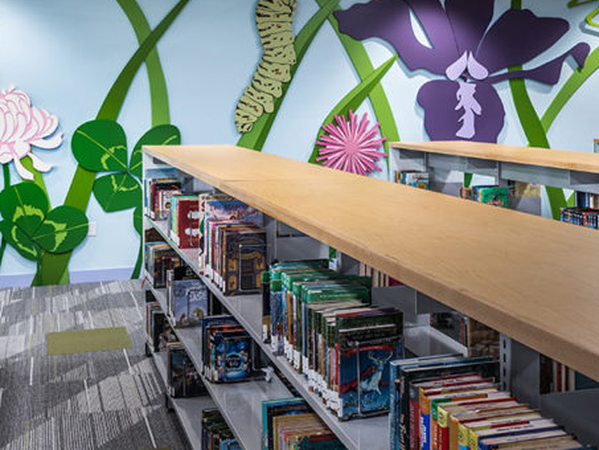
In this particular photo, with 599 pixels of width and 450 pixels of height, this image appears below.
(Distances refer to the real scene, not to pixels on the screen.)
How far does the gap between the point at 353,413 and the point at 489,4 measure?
7.50m

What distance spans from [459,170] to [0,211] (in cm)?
380

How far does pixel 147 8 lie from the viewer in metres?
7.40

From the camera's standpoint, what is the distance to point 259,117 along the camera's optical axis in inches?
310

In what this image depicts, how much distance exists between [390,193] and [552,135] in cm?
668

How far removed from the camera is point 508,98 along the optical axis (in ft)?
28.8

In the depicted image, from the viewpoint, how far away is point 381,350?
1.84 m

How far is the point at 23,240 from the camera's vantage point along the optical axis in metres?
7.15

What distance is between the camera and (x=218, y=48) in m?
7.69

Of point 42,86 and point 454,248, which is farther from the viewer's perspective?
point 42,86

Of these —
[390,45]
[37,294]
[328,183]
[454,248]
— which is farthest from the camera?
[390,45]

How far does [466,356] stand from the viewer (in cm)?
163

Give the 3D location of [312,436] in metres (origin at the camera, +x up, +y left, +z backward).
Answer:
(-0.52, -0.03, -2.09)

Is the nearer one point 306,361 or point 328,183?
point 306,361

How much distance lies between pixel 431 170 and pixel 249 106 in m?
1.75

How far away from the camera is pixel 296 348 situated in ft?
7.06

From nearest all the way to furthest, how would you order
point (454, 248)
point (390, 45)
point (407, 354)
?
point (454, 248) < point (407, 354) < point (390, 45)

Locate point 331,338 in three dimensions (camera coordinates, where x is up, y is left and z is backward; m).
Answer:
(-0.25, -0.07, -1.85)

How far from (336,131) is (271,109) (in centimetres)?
67

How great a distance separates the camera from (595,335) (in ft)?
3.70

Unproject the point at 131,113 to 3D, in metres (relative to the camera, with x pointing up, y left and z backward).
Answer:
(0.97, 1.47, -7.41)

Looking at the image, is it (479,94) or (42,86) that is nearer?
(42,86)

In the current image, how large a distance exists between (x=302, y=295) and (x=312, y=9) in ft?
20.6
